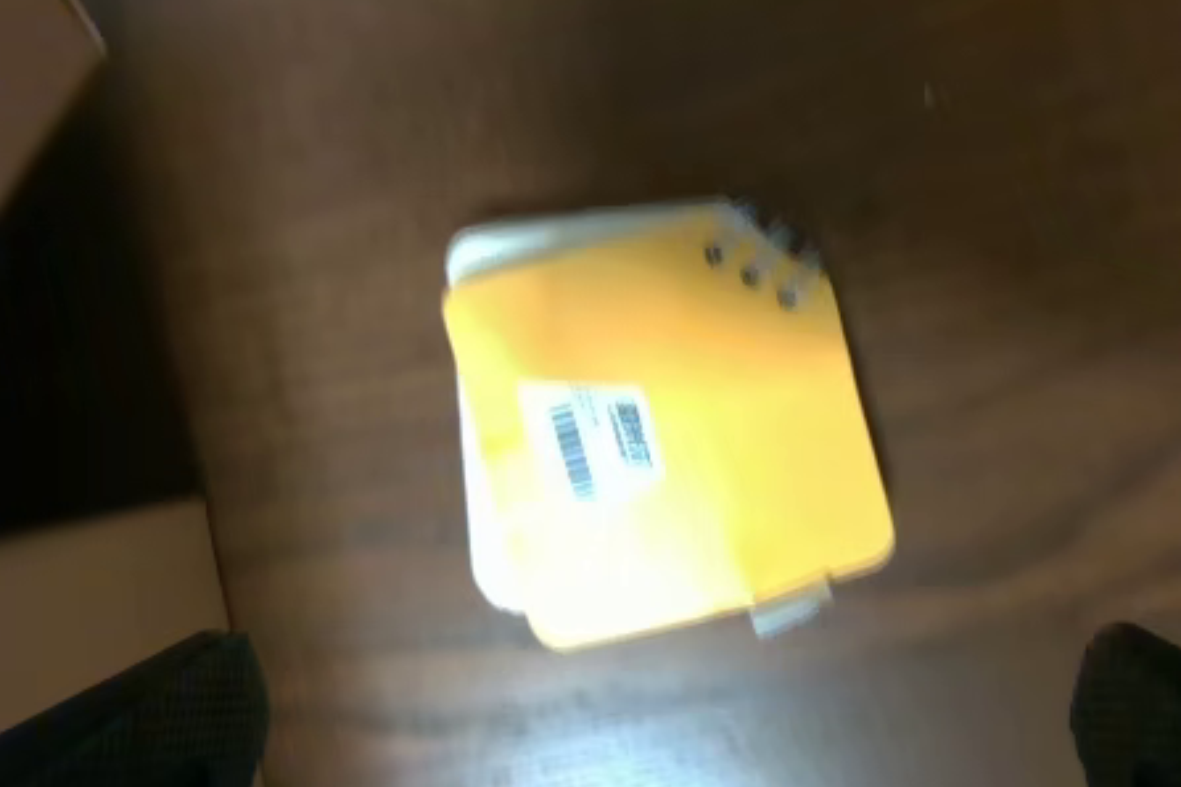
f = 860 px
What would you say the width of the yellow spiral notepad seen at x=675, y=481 is (cm)? Tell me briefly.
8.3 cm wide.
How far off is the yellow spiral notepad seen at x=675, y=481 from whoever took this picture (cm)? Tell me briefly.
Estimated at 17.6 cm.
